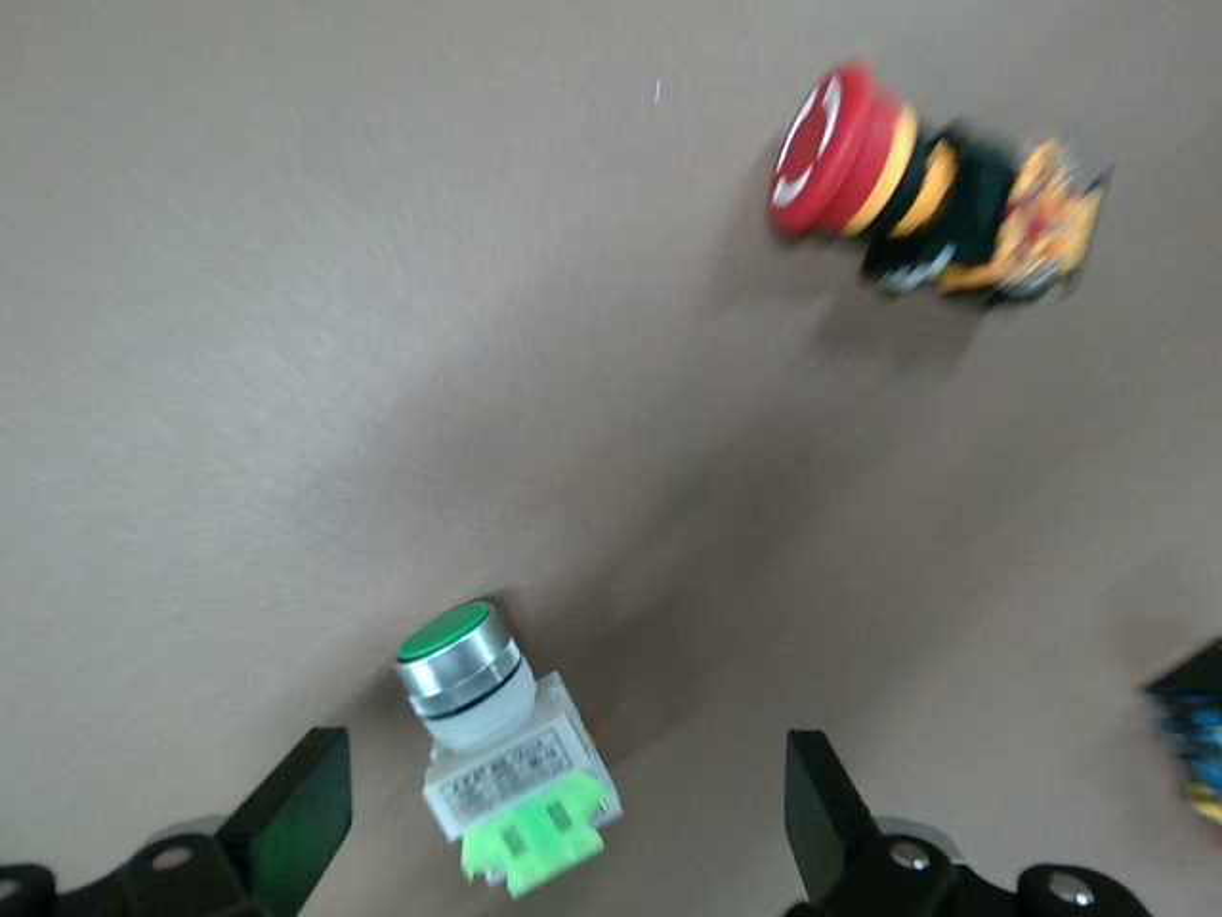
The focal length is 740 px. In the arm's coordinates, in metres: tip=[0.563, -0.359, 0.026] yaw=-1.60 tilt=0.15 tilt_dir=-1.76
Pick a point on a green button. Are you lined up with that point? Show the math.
Green button: at (497, 746)
Where the gripper would land: (562, 702)
Offset right in the picture ≈ -0.017 m
Offset up in the picture ≈ -0.007 m
Picture right, in the arm's axes = (cos(yaw), sin(yaw)) = (cos(-1.60), sin(-1.60)) = (-0.029, -1.000)
Picture up, in the arm's axes = (-sin(yaw), cos(yaw)) = (1.000, -0.029)
Move = offset right * picture right + offset up * picture up = -0.017 * (-0.029, -1.000) + (-0.007) * (1.000, -0.029) = (-0.007, 0.017) m
New position = tip + move = (0.563, -0.359) + (-0.007, 0.017) = (0.556, -0.342) m
Distance to move = sqrt((-0.007)^2 + 0.017^2) = 0.018 m
Lined up (within 0.02 m)? 0.018 < 0.02, so yes
